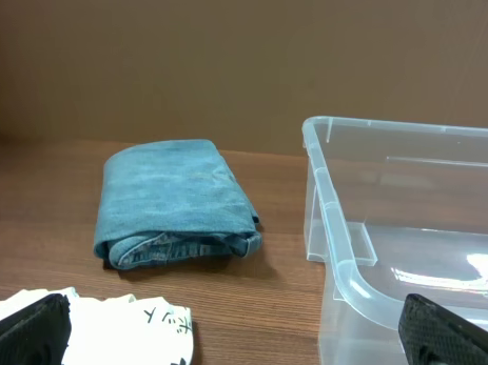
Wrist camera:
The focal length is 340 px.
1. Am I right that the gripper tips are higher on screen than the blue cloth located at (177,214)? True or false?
False.
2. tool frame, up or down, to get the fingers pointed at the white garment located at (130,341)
It's down.
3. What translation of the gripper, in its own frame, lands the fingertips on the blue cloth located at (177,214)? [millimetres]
Move 62 mm left, 105 mm down and 236 mm forward.
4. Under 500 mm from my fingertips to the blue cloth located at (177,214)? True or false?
true
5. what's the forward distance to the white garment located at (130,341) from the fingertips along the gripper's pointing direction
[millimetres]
That'd be 99 mm.
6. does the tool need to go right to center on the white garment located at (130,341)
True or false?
false
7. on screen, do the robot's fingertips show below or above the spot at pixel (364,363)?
The robot's fingertips appear above the spot at pixel (364,363) in the photo.
